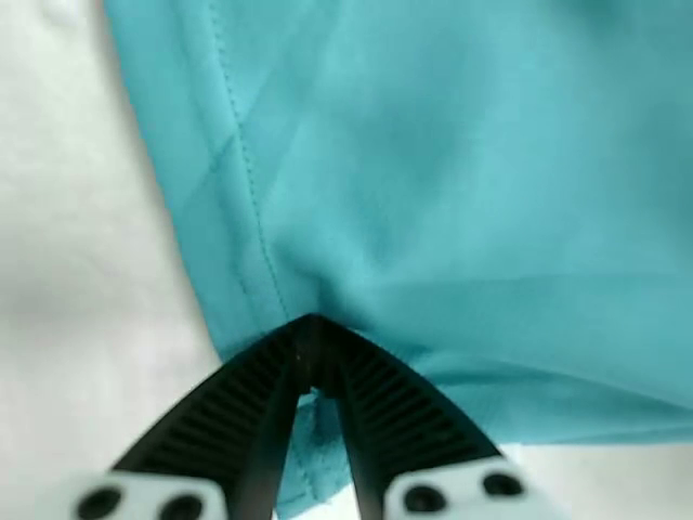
Pixel x=16, y=493 has a depth from the camera of 5.5 inches.
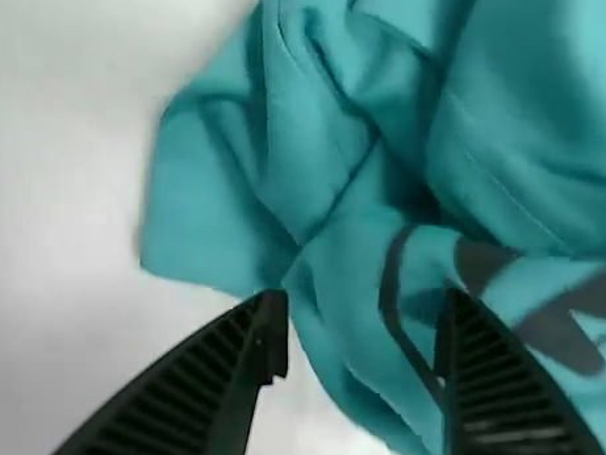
The crumpled teal printed shirt at x=488, y=146 has a depth from the camera of 5.4 inches.
